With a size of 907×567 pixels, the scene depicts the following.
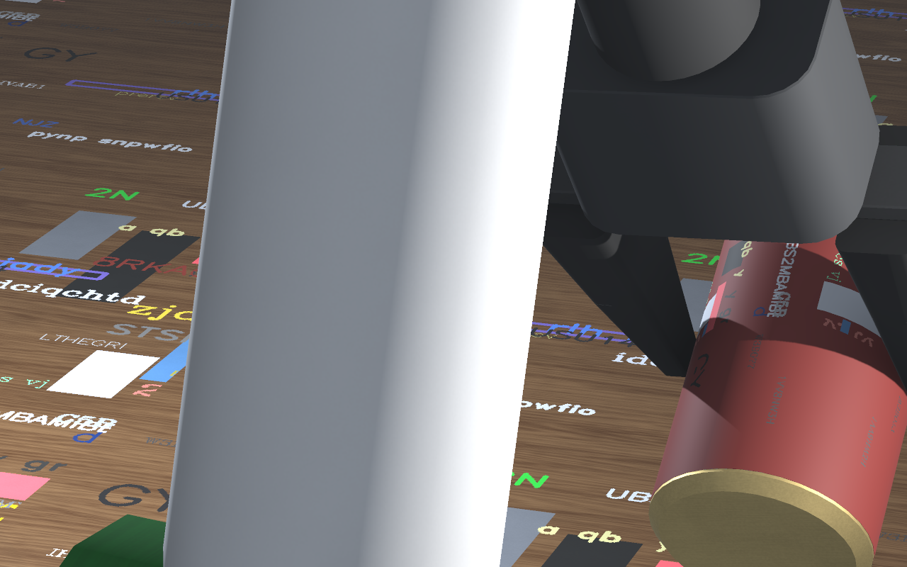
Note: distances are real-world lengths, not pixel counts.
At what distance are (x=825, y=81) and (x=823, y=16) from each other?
0.017 m

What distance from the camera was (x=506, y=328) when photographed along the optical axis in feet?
2.973

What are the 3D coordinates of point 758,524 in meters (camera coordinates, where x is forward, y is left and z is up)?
(1.130, -0.087, -0.069)

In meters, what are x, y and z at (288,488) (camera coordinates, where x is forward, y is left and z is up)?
(0.894, 0.037, -0.046)

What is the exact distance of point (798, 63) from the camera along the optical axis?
1032 mm

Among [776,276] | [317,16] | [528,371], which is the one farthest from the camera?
[528,371]

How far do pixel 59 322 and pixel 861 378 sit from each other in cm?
76.3

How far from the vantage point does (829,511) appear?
44.04 inches

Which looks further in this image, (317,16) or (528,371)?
(528,371)

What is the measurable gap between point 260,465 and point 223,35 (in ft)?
4.784

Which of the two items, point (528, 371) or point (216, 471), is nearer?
point (216, 471)

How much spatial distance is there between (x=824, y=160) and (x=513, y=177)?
0.175 metres

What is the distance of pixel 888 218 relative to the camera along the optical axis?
108.0cm

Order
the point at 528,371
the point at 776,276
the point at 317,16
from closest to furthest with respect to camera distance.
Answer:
the point at 317,16 → the point at 776,276 → the point at 528,371

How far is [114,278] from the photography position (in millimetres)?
1906

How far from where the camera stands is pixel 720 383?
1141 mm

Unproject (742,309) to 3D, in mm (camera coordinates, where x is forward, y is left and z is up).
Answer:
(1156, -84, -8)

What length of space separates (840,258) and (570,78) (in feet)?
0.468

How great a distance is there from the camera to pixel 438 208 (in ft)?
2.917

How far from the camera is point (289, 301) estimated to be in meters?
0.891

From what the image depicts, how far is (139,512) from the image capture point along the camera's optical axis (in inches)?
63.70

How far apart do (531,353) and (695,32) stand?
79.2 cm
